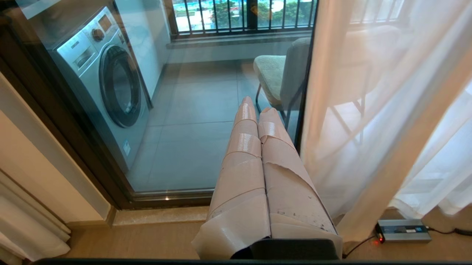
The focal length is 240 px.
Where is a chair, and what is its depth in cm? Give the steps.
Location: (276, 77)
Edge pixels: (258, 76), (301, 83)
Span in pixels = sqrt((301 - 258)**2 + (83 - 76)**2) = 44 px
Physical span ~ 15.0 cm
Depth = focal length * physical span / span in pixels = 240 * 15.0 / 44 = 81.8 cm
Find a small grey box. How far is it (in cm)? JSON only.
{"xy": [403, 230], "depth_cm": 116.4}
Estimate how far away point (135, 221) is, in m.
1.289
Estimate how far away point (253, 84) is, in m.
0.819
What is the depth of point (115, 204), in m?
1.288
